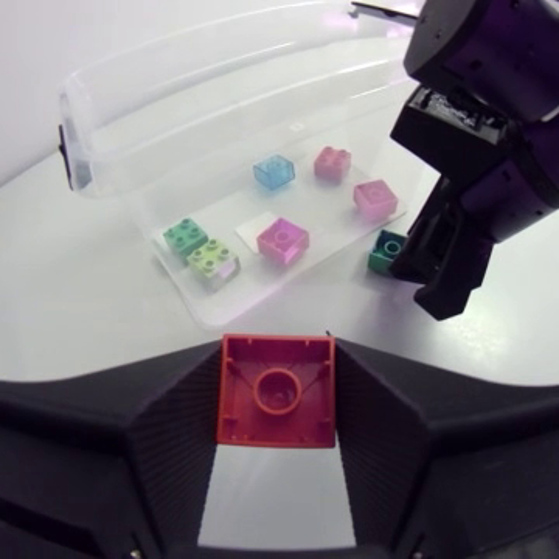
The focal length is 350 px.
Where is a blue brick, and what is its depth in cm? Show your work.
Position in the image: (272, 171)
Opposite edges: (256, 182), (293, 164)
Span in pixels = sqrt((293 - 256)^2 + (182 - 164)^2) = 41 px
Real span ≈ 2.2 cm
Depth = focal length * real span / span in pixels = 350 * 2.2 / 41 = 18.8 cm
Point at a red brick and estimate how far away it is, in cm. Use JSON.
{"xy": [278, 387], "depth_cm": 10.0}
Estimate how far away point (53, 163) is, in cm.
47.1
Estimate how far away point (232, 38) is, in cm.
26.7
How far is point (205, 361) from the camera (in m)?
0.083
